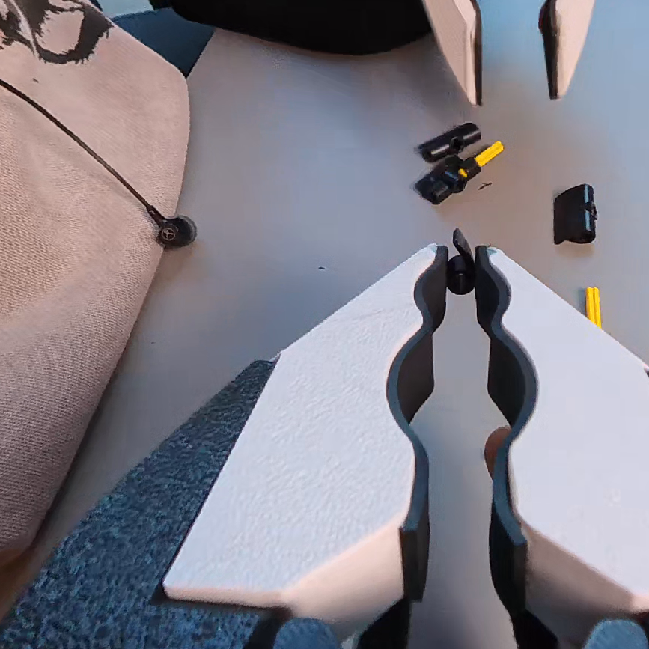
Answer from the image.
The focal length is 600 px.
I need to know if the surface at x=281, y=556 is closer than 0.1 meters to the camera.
yes

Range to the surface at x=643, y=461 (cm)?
approximately 7.2 centimeters

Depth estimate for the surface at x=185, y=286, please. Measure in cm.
approximately 25.4 centimeters

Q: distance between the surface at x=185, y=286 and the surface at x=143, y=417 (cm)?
approximately 5.5 centimeters

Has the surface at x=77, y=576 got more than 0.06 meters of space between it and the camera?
yes

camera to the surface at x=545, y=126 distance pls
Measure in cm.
approximately 24.6 centimeters

